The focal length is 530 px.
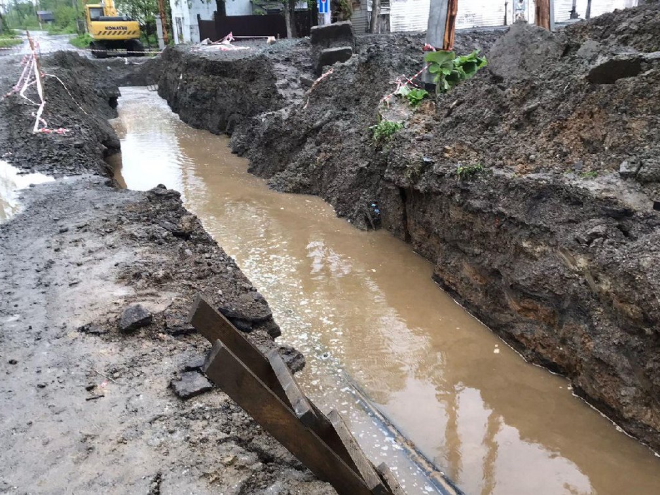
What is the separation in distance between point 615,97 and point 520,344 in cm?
309

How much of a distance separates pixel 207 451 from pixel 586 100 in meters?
5.86

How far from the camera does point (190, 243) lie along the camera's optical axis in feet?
19.3

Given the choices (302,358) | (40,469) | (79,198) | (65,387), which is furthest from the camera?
(79,198)

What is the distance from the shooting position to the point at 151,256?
540 centimetres

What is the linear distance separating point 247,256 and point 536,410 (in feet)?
16.0

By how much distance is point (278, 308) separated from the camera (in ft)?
22.3

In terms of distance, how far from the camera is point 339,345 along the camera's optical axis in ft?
19.9

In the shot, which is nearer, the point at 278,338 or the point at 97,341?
the point at 97,341

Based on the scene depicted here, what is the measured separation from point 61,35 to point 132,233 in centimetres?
6015

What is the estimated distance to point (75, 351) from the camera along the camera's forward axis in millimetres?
3967

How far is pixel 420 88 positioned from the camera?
392 inches

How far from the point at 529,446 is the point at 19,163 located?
8.63 meters

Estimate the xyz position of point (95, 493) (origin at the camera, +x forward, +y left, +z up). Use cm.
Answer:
(276, 120, -126)

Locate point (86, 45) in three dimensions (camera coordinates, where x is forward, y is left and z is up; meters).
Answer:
(36.27, 16.34, 13.56)

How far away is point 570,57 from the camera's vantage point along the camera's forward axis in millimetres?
7220

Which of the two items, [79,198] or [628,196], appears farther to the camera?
[79,198]

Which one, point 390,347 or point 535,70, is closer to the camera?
point 390,347

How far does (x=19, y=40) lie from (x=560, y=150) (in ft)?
115

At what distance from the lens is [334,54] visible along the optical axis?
13814mm

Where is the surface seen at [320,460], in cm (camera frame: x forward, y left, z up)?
(272, 5, -110)

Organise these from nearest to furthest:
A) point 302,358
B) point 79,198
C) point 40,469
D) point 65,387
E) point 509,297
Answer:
point 40,469 → point 65,387 → point 302,358 → point 509,297 → point 79,198

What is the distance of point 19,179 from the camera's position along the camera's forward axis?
821 cm
